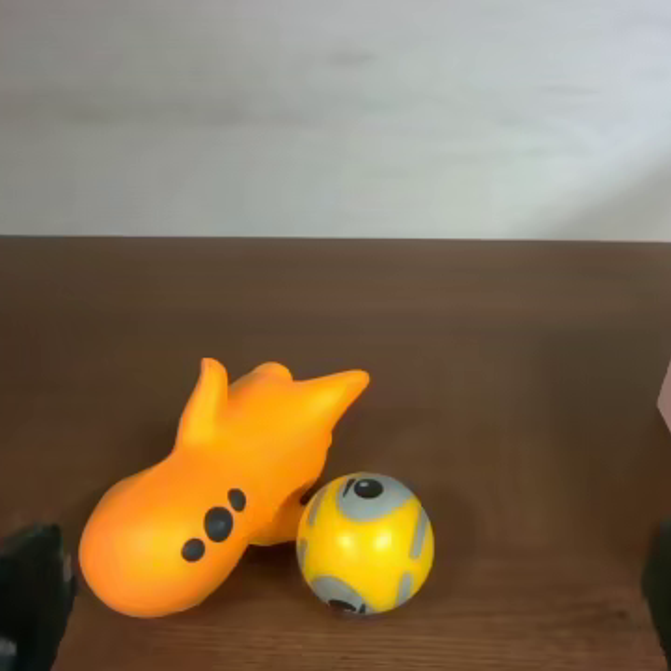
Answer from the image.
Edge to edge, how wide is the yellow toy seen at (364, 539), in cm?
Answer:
5.7 centimetres
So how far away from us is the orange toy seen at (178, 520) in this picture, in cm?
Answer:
23.5 centimetres
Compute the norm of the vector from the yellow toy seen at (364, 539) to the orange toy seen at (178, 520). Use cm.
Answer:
7.3 centimetres
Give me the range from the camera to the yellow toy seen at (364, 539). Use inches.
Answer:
9.4 inches
